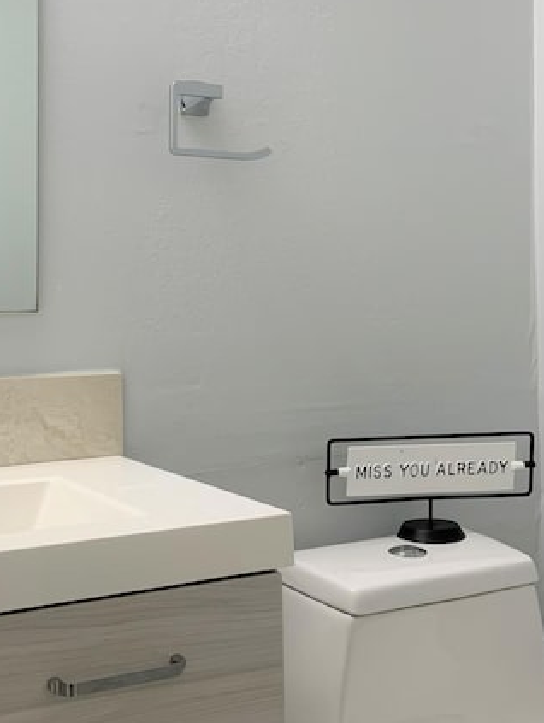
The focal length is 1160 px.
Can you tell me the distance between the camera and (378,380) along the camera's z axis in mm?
1963

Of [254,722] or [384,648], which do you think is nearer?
[254,722]

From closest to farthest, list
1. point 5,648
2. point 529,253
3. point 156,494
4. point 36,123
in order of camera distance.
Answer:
point 5,648
point 156,494
point 36,123
point 529,253

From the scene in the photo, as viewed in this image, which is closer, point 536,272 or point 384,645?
point 384,645

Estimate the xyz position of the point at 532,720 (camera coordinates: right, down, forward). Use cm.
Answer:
(38, 53, 176)

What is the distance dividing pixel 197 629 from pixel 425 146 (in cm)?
107

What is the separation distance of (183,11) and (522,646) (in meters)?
1.08

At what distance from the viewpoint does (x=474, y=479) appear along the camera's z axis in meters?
1.86

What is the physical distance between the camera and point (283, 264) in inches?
73.1

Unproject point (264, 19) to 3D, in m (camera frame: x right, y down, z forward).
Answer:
(-0.01, -0.54, 1.81)

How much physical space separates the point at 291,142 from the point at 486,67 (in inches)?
17.1

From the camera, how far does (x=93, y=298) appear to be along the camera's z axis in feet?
5.57

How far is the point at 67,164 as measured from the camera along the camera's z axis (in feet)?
5.45

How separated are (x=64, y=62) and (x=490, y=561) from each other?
965 millimetres

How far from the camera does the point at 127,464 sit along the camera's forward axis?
1638 millimetres

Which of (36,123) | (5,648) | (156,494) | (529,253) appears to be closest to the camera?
(5,648)

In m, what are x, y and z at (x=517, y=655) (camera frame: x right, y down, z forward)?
(0.36, 0.43, 1.76)

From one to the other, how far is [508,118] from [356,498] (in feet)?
2.50

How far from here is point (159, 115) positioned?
1.73m

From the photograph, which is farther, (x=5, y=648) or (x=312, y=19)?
(x=312, y=19)

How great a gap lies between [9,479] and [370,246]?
0.74m

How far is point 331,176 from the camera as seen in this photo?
1.89 m

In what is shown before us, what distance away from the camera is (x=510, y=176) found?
2.09 m
